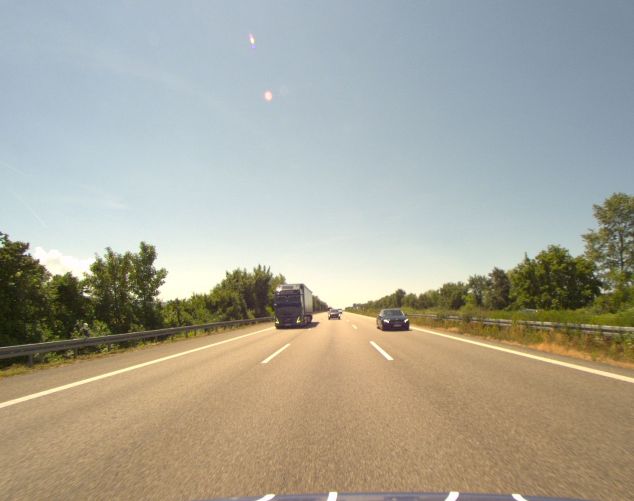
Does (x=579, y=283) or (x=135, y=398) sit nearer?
(x=135, y=398)

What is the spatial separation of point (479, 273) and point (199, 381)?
2967 inches

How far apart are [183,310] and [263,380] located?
83.0ft

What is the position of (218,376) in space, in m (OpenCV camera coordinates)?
(-2.54, 3.27, 8.95)

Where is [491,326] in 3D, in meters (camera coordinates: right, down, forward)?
(9.04, 3.91, 17.69)

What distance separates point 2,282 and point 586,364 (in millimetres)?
20805

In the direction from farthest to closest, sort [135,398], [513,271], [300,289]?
[513,271] > [300,289] > [135,398]

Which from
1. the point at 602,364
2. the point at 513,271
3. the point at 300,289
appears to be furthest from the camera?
the point at 513,271

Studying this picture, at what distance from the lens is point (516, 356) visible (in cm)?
1035

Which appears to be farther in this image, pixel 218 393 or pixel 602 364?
pixel 602 364

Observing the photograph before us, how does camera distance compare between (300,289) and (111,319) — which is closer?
(111,319)

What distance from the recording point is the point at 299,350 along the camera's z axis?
14228mm

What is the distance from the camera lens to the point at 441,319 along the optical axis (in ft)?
85.0

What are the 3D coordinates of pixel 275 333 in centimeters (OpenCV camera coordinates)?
(-293, 597, 2492)

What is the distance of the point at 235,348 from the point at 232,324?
57.7ft

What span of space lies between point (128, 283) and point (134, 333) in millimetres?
4135

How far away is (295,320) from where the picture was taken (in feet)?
99.4

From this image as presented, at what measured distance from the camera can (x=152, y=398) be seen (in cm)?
691

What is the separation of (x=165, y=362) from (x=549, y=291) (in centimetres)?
5482

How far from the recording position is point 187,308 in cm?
3258

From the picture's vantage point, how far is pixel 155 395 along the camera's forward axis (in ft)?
23.5

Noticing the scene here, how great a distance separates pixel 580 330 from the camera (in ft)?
36.1

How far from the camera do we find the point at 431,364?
959 cm
